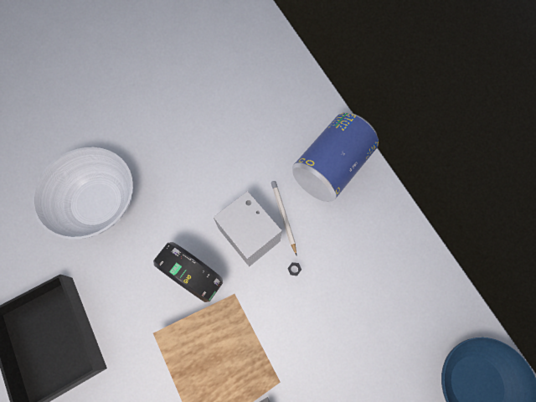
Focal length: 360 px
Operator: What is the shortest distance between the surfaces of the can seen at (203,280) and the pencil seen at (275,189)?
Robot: 105 mm.
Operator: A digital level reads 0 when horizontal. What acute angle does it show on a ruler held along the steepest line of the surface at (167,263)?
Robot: 22°.
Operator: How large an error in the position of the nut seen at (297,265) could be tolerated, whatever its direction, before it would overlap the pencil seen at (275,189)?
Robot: 10 mm.
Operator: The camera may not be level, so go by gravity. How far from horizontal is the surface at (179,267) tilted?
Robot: 0°.
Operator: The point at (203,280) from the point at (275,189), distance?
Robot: 176 mm.
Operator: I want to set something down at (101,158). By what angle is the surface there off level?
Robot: 62°.
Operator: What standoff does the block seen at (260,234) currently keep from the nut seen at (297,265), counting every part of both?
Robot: 33 mm.
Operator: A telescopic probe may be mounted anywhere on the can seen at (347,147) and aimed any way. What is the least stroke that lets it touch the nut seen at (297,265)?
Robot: 93 mm.
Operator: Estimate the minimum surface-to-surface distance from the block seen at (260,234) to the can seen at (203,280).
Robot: 37 mm.
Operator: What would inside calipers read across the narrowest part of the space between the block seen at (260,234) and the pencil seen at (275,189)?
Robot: 11 mm.
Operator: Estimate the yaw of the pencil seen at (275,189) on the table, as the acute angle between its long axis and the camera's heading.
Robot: 17°.
